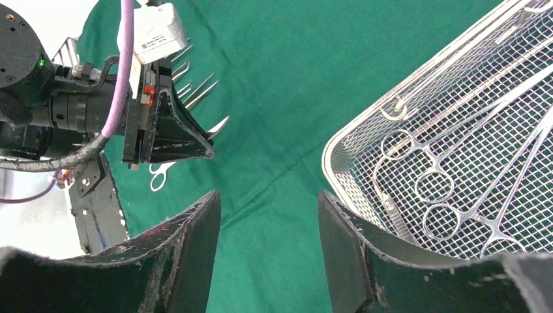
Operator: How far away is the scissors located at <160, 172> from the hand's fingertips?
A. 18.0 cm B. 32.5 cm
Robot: B.
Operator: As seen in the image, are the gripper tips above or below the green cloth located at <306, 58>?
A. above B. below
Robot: B.
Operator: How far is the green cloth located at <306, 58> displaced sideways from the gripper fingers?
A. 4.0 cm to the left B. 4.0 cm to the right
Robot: B.
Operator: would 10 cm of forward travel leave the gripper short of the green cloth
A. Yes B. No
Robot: A.
